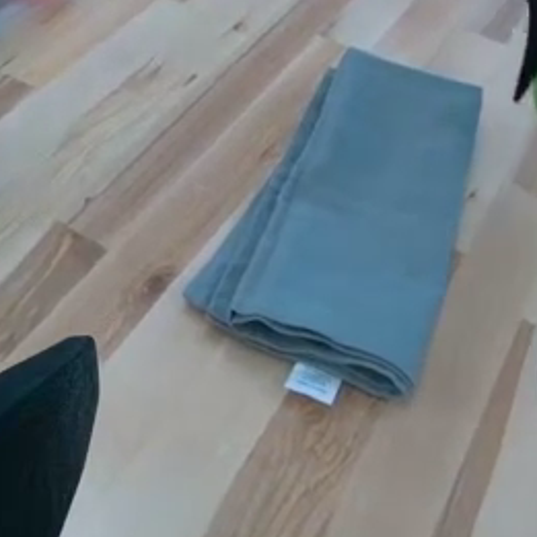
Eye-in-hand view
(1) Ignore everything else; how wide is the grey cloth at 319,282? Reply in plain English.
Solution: Roughly 11.9 cm.
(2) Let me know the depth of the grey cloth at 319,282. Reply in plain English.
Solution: It's about 35.7 cm away.
